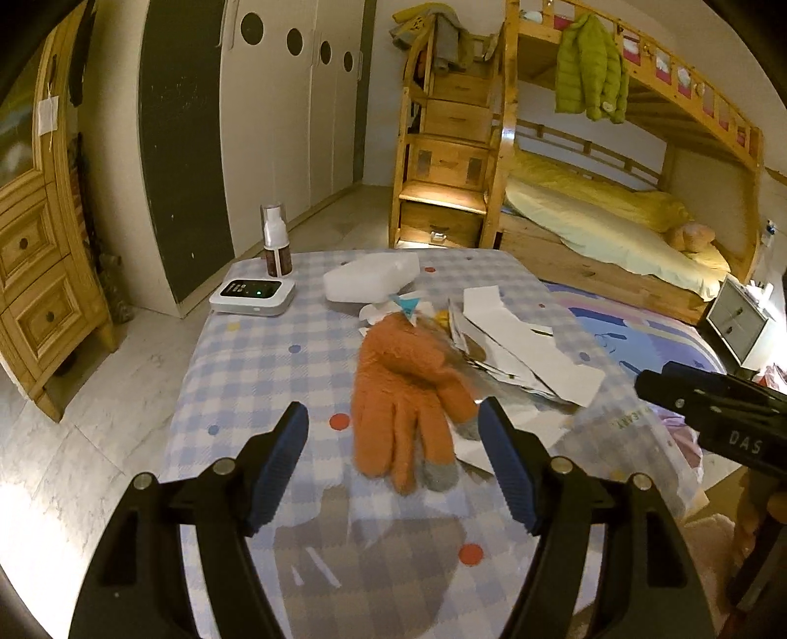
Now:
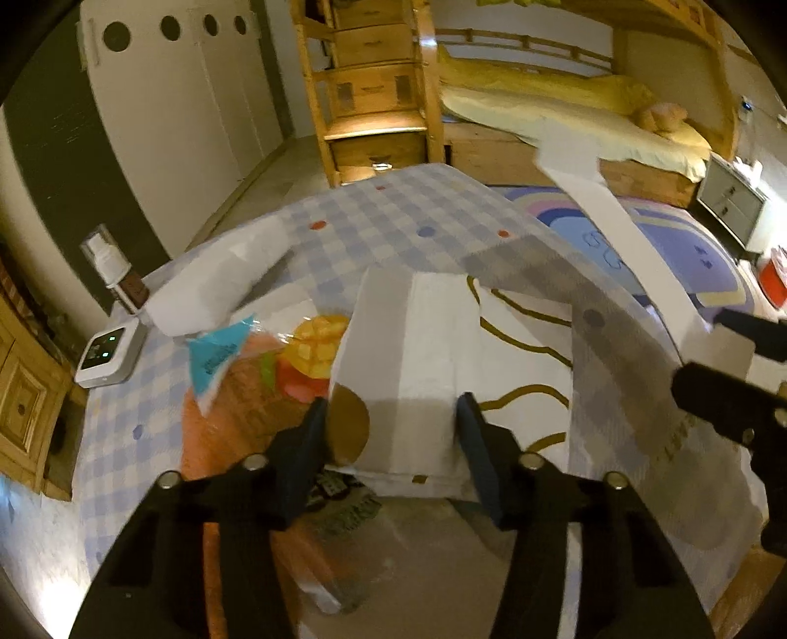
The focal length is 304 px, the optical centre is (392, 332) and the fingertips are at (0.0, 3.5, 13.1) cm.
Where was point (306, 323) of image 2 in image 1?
[441, 313]
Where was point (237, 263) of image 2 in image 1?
[397, 272]
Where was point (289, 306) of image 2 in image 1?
[425, 305]
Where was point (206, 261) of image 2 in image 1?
[377, 264]
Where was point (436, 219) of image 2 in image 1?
[503, 287]
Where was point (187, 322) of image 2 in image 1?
[358, 294]
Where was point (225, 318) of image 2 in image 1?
[388, 300]
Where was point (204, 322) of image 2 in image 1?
[373, 298]
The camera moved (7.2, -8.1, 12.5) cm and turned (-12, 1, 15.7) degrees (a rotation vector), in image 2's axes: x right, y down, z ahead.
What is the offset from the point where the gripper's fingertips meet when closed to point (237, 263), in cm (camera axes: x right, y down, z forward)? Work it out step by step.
Match in image 1: (397, 272)
Lens distortion: too large to triangulate
Depth by eye ≈ 16.3 cm
Right of the camera ≈ -9.3 cm
Down from the camera ≈ -4.2 cm
From the fingertips = (right, down, depth) - fingertips = (-9.3, -4.2, 16.3) - (0.0, 3.5, 13.1) = (-9.3, -7.7, 3.2) cm
If I closed now, would that point be between the fingertips? no
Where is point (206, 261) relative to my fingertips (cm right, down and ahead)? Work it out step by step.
Match in image 1: (377, 264)
Lens distortion: too large to triangulate
Depth by eye ≈ 16.4 cm
Right of the camera ≈ -11.9 cm
Down from the camera ≈ -4.6 cm
From the fingertips = (right, down, depth) - fingertips = (-11.9, -4.6, 16.4) - (0.0, 3.5, 13.1) = (-11.9, -8.1, 3.3) cm
If I closed now, would that point be between the fingertips? no
